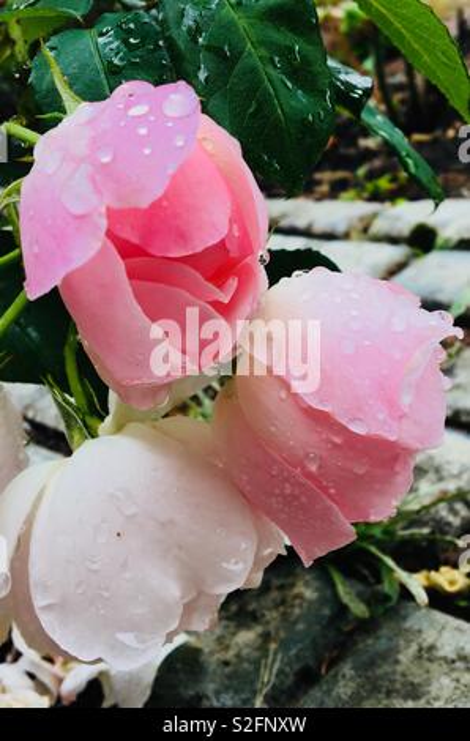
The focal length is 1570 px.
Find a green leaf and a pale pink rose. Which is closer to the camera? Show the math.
Green leaf: pixel (103, 59), depth ≈ 40.7 cm
Pale pink rose: pixel (141, 227), depth ≈ 31.4 cm
Compare the depths: 31.4 < 40.7
Closer to the camera: pale pink rose
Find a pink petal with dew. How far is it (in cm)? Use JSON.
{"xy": [134, 544], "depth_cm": 33.1}
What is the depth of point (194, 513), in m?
0.337
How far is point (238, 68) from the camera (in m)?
0.399
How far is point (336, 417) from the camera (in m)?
0.322
